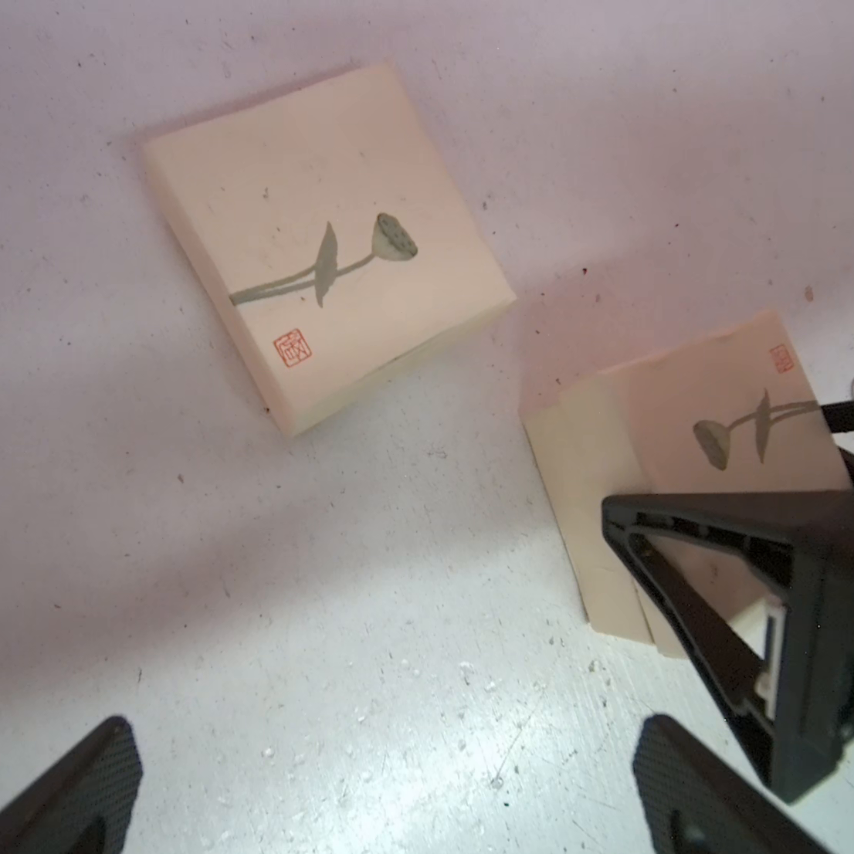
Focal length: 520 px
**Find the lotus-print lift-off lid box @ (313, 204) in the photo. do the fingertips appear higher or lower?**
Lower.

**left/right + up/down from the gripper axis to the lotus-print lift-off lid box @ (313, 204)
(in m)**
left by 0.022, up by 0.081

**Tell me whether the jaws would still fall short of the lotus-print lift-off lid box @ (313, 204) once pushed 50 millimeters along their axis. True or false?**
True.

